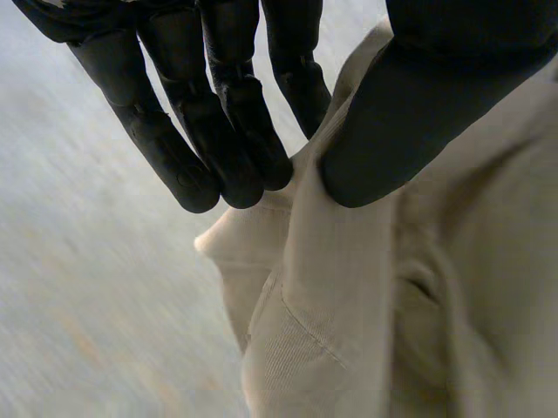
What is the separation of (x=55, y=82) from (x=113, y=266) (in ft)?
1.21

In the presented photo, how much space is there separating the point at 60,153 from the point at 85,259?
0.20 m

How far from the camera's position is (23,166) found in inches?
23.82

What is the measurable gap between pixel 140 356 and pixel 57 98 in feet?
1.61

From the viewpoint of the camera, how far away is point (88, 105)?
0.63m

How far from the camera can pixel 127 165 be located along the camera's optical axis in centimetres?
61.8

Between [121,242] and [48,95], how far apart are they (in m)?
0.32

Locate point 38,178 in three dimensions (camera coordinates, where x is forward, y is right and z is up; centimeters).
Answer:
(60.3, -42.9, 6.0)

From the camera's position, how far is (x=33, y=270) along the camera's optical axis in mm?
573

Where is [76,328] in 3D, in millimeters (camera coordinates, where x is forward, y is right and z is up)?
(560, -336, -193)

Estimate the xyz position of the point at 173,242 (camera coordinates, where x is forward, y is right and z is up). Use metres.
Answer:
(0.595, -0.186, -0.053)

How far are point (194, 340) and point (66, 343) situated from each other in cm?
20.9

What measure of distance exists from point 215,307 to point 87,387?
236 millimetres

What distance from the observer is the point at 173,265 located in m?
0.59

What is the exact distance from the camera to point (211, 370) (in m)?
0.55

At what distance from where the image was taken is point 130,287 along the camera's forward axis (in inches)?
22.77

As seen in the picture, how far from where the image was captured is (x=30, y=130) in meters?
0.62

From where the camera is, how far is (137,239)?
594 mm
